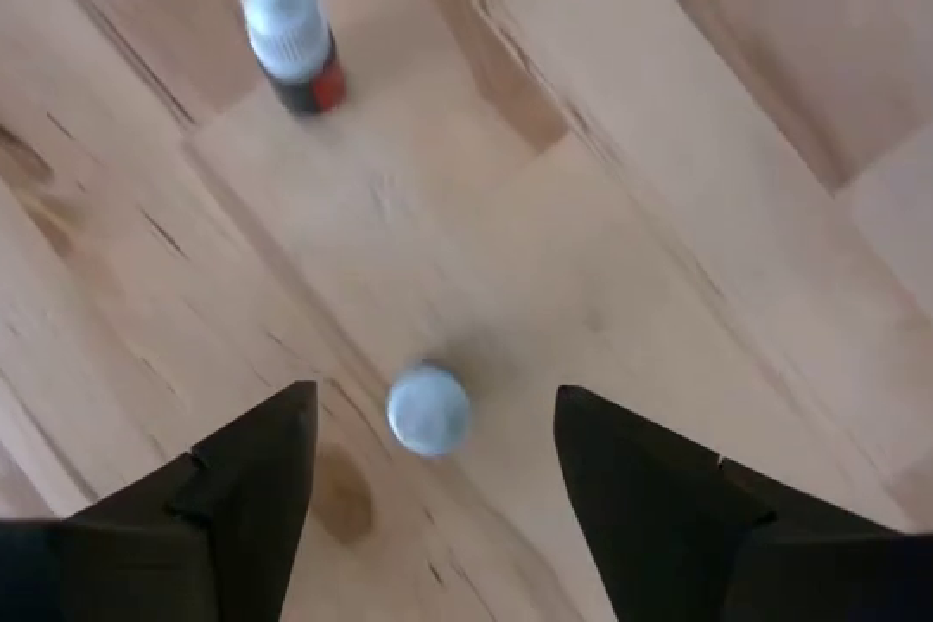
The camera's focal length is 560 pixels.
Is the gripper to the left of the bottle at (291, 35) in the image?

No.

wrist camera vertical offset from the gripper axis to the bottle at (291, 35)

Jog 7.1 cm up.

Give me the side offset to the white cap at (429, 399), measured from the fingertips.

Estimate: 0.4 cm to the left.

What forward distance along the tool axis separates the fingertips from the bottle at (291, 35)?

Close to 3.4 cm.

